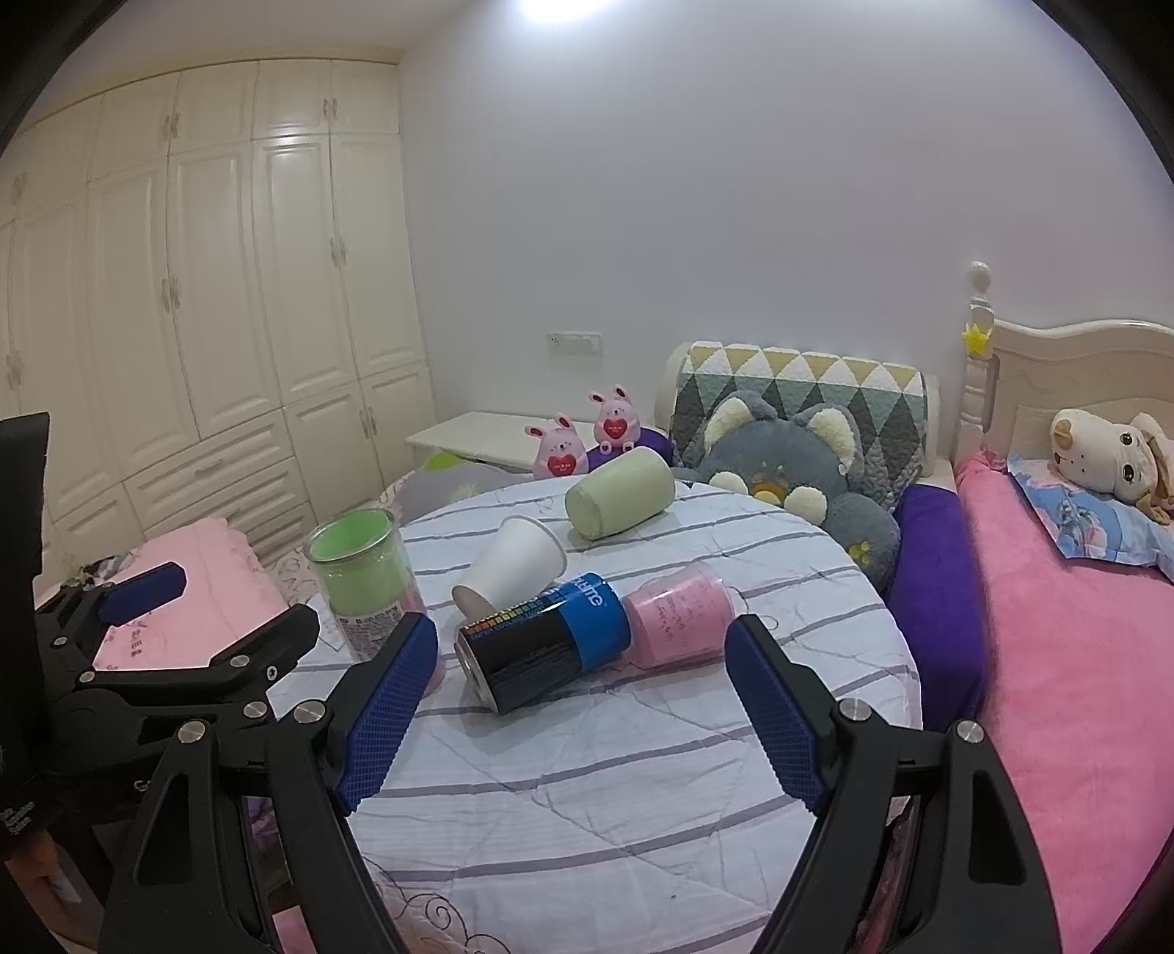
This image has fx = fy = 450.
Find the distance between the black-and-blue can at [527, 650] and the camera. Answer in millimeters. 276 millimeters
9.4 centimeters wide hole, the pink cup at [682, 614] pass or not Yes
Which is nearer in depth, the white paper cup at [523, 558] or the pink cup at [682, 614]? The pink cup
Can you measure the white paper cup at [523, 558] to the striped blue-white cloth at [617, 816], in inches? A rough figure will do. 9 inches
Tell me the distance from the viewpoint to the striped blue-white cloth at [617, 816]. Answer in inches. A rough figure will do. 8 inches
